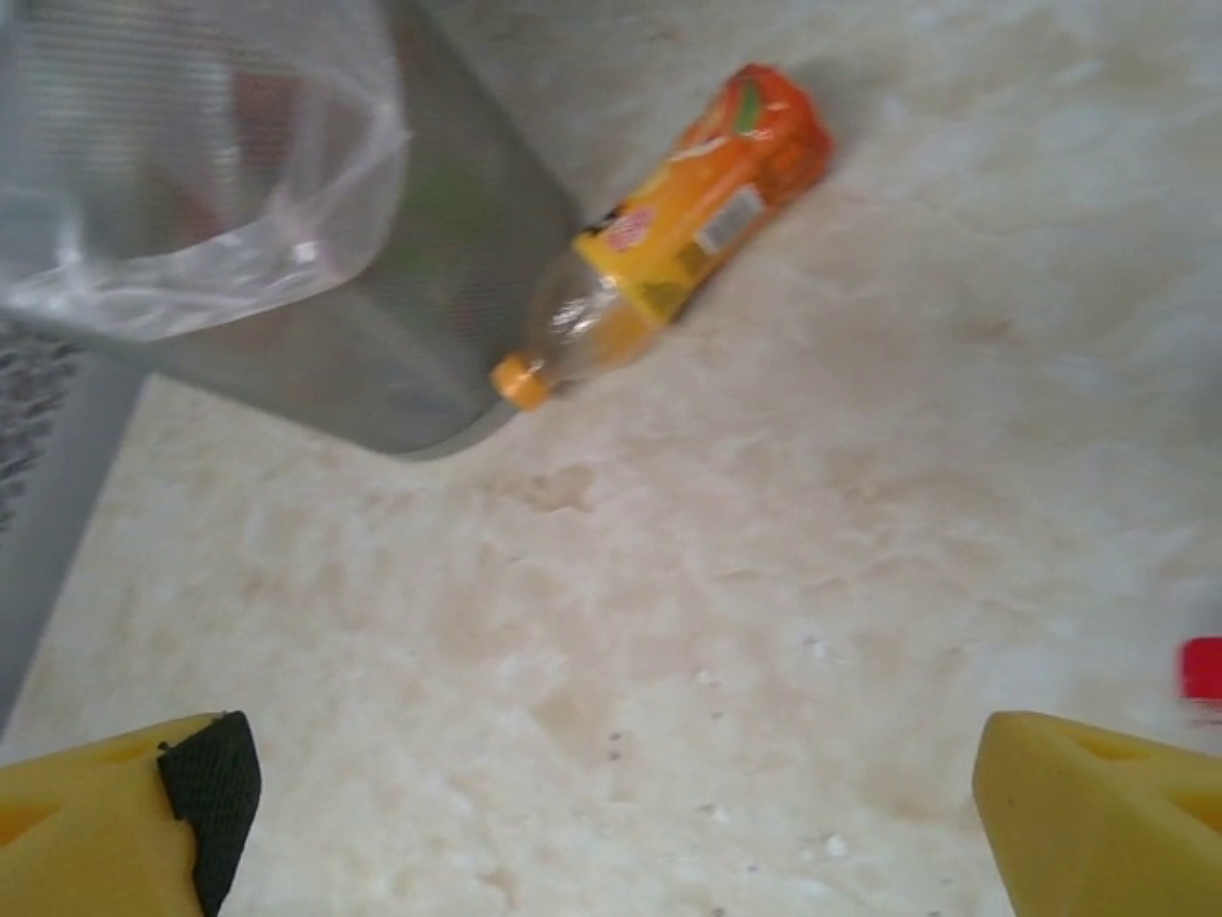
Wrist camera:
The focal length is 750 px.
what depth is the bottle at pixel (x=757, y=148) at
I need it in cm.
34.5 cm

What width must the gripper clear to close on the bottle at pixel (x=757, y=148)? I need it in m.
0.055 m

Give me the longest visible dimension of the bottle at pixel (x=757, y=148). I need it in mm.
202 mm

